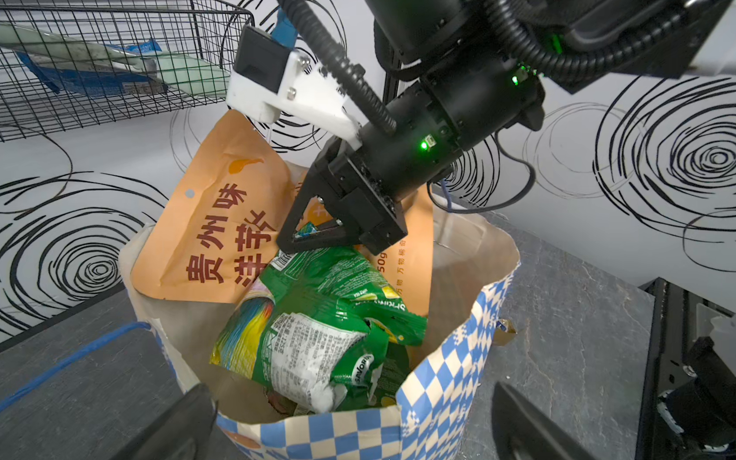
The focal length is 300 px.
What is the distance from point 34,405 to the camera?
35.2 cm

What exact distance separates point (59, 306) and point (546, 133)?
0.976 meters

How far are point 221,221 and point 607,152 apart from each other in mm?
720

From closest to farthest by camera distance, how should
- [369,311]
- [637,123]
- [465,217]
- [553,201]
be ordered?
1. [369,311]
2. [465,217]
3. [637,123]
4. [553,201]

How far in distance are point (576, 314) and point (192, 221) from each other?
0.629 m

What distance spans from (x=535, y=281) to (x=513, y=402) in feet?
1.965

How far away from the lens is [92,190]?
43.6cm

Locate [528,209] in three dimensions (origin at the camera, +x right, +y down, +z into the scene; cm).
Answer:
(39.9, -4.7, 75.9)

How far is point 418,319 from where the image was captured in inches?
8.43

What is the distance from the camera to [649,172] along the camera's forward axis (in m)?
0.586

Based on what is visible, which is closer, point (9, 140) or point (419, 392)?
point (419, 392)

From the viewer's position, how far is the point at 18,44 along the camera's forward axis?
21.3cm

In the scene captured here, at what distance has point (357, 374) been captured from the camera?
193 mm

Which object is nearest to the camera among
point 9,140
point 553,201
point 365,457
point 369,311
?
point 365,457

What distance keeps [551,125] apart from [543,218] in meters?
0.208

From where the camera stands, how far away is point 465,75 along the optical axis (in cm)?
16.9

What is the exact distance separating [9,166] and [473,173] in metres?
0.886

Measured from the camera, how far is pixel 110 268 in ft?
1.627

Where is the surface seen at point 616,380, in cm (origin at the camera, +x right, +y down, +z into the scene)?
(37.9, 21.5, 47.1)

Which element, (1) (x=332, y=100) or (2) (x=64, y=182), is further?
(2) (x=64, y=182)

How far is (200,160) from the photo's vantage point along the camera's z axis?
0.232 meters

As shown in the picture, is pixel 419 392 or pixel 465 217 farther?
pixel 465 217

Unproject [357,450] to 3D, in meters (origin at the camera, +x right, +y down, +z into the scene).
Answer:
(-0.006, 0.108, 0.155)
